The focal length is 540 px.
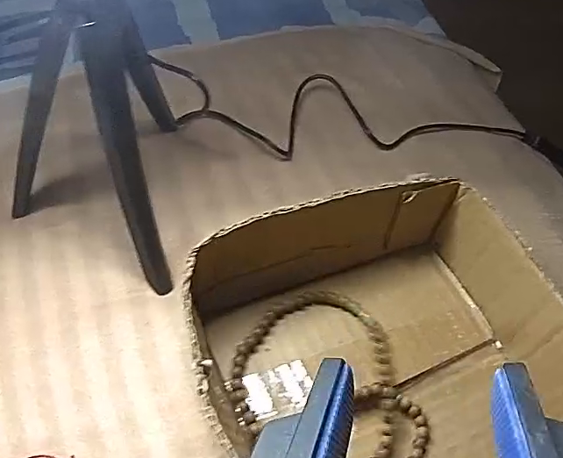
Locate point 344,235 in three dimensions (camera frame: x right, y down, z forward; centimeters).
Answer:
(3.5, 0.4, 29.7)

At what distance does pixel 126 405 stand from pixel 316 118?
0.816 ft

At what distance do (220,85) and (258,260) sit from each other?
0.20 metres

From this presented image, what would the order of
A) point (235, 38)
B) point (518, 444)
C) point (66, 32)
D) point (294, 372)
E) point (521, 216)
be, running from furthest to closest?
point (235, 38), point (521, 216), point (294, 372), point (66, 32), point (518, 444)

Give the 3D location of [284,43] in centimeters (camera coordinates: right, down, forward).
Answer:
(-0.3, -16.5, 46.6)

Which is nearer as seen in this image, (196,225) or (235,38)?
(196,225)

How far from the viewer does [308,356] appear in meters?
0.28

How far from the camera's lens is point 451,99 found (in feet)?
1.46

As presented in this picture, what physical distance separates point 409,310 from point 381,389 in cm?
5.7

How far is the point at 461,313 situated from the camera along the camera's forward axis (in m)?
0.30

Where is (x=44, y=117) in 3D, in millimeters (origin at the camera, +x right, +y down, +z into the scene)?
(-141, -63, 289)

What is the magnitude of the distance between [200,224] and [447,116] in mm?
227

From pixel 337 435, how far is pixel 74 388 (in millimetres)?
219

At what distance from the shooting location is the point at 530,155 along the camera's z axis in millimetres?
417

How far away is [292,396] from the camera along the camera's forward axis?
26.7cm

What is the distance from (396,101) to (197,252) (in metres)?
0.25

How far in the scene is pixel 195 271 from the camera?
257 millimetres

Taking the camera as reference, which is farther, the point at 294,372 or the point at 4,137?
the point at 4,137

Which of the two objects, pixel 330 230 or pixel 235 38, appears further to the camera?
pixel 235 38

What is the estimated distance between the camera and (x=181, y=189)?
1.176ft

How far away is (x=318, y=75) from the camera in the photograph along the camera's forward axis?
0.43m

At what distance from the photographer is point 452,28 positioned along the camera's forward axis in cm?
115.7

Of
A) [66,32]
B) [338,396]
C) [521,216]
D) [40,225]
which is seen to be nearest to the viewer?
[338,396]
